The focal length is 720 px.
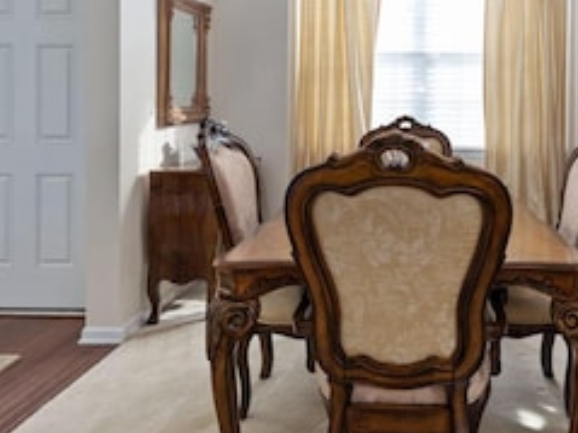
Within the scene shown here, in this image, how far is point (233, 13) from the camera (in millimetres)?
5064

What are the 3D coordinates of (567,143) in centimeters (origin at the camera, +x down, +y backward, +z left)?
(-50, -479, -194)

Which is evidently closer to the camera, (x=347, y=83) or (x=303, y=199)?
(x=303, y=199)

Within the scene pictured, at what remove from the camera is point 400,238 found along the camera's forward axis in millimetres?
1770

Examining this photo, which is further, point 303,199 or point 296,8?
point 296,8

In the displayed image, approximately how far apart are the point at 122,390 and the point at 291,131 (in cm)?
244

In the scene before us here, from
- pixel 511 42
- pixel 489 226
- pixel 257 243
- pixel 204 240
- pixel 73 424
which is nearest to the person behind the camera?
pixel 489 226

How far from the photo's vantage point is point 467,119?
5039 millimetres

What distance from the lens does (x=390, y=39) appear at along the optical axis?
199 inches

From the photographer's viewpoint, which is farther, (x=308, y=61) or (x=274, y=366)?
(x=308, y=61)

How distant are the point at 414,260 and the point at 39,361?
7.85ft

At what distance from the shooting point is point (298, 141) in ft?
16.8

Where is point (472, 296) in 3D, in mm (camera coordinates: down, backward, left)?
(194, -1793, -464)

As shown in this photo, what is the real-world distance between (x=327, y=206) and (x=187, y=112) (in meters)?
3.00

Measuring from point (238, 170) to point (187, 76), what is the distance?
195cm

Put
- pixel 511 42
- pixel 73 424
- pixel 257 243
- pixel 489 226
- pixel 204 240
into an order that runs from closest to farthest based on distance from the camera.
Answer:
pixel 489 226
pixel 257 243
pixel 73 424
pixel 204 240
pixel 511 42

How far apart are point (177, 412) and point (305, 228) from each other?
140 cm

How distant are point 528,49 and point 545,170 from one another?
85 centimetres

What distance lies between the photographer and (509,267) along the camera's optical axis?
1.95 m

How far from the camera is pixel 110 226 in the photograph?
12.5 ft

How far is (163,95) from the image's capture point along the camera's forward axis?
13.8ft

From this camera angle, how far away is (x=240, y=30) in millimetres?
5073

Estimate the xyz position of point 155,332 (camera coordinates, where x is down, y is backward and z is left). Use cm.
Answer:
(57, -396, 66)
